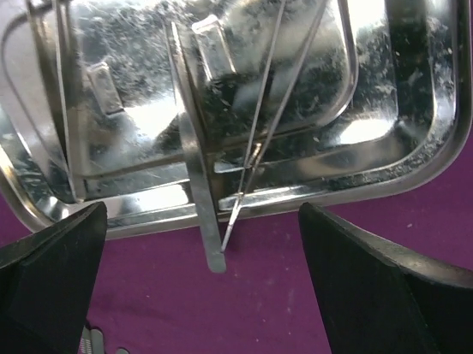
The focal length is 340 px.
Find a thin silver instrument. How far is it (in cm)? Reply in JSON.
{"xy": [192, 136], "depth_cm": 17.2}
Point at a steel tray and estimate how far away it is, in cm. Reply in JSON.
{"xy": [376, 119], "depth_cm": 14.8}
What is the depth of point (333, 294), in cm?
11.0
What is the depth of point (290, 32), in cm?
14.1
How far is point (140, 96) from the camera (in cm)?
17.1
